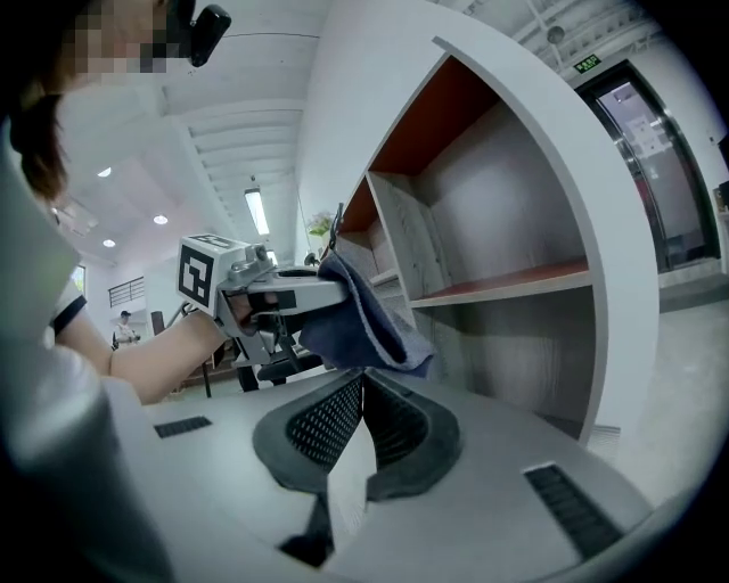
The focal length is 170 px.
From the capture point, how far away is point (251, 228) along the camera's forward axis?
112.07 inches

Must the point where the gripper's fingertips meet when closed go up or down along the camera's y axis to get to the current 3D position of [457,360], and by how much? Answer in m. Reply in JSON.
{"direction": "down", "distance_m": 0.100}

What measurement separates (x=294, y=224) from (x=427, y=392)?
3.056 meters

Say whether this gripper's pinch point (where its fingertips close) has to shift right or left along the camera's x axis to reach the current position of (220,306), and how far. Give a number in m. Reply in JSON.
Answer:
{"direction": "left", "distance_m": 0.135}

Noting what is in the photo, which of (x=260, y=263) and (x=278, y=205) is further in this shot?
(x=278, y=205)

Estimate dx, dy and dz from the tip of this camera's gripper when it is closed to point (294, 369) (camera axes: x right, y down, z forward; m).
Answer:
(-0.422, 0.443, 0.810)

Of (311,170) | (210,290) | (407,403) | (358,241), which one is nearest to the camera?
(407,403)

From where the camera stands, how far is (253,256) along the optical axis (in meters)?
0.180

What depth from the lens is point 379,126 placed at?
40.4 centimetres

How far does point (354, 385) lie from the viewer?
9.4 centimetres

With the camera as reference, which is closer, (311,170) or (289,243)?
(311,170)

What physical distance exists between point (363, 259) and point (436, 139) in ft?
1.392

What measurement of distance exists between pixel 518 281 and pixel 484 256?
0.149 meters

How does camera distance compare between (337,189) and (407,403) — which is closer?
(407,403)

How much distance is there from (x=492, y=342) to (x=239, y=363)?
0.416 metres

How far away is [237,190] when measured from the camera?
1860mm

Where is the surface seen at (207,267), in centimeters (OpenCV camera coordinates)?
(-14.7, -1.8, 12.5)

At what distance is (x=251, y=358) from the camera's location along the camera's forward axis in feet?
0.595

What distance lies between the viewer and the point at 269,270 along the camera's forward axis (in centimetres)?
19.6

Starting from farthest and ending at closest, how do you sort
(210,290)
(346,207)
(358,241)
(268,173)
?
(268,173) → (358,241) → (346,207) → (210,290)

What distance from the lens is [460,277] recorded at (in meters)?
0.320

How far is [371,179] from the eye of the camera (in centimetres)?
30.0

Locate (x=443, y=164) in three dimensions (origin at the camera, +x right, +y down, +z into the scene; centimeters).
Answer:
(15.2, -24.1, 28.3)

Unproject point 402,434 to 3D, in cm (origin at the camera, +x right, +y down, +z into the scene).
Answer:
(1.8, 7.4, 6.9)

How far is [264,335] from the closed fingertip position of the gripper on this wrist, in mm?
134

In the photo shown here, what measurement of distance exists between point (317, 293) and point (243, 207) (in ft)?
10.116

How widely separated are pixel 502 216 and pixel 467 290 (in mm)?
147
